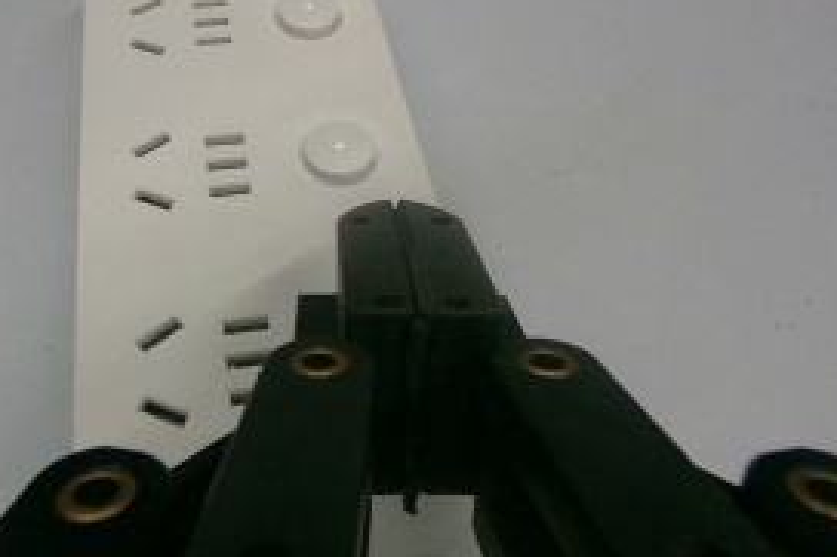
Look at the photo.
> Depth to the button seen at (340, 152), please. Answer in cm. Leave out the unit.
13
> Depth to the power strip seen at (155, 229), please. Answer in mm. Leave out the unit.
121
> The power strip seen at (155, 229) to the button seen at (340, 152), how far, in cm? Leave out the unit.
4
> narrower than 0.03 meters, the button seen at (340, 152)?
yes
